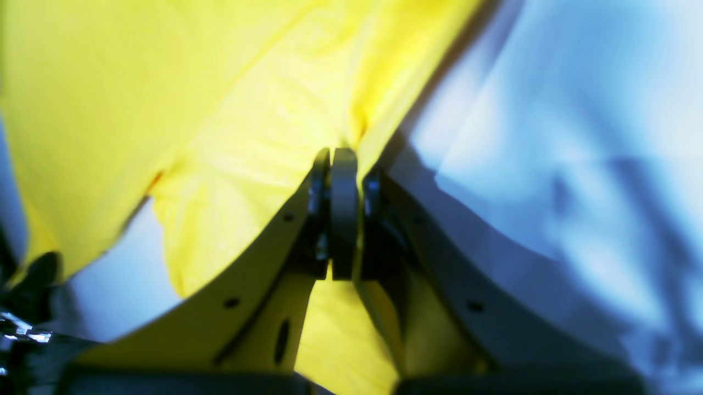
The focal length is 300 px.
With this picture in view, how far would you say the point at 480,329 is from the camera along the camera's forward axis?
0.05 meters

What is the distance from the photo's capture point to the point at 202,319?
5.4 centimetres

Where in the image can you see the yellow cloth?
(165, 82)
